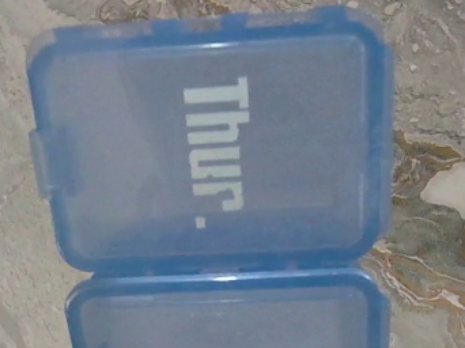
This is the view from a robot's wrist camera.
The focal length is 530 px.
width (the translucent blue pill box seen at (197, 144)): 2.8 centimeters
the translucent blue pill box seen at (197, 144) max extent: 4.2 centimeters
